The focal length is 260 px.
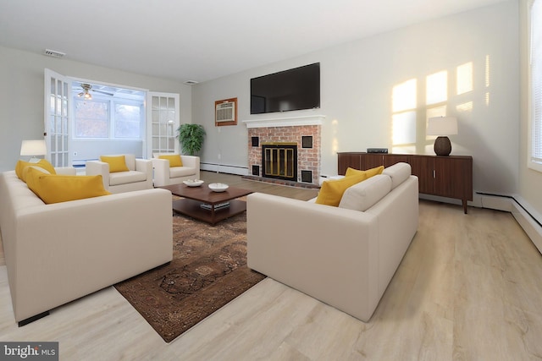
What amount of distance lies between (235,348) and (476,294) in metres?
1.43

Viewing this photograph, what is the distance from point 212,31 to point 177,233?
3.33m

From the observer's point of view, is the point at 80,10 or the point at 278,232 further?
the point at 80,10

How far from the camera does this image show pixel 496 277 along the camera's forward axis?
5.59ft

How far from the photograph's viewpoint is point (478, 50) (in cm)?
339

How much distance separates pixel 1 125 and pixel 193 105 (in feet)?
14.1

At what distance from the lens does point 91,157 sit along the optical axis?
8.77 m

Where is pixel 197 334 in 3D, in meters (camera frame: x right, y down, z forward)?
(-0.34, 0.71, 1.18)

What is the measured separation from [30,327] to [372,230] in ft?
5.52

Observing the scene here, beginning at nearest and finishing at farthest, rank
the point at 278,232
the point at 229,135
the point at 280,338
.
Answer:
the point at 280,338
the point at 278,232
the point at 229,135

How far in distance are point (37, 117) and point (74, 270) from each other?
5.45 m

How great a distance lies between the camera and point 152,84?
6.84m

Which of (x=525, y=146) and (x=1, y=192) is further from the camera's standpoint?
(x=525, y=146)

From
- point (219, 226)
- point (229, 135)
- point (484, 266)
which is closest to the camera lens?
point (484, 266)

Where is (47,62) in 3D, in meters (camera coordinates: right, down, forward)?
(-4.50, -2.37, 5.15)

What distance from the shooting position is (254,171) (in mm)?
6230

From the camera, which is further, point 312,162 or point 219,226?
point 312,162

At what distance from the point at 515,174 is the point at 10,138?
8123mm

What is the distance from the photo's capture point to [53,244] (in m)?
1.27

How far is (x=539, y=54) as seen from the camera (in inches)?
91.2

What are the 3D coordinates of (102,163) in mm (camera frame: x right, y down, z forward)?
(-2469, -249, 3756)

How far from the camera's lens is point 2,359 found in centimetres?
105

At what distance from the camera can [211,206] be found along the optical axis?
9.43 ft
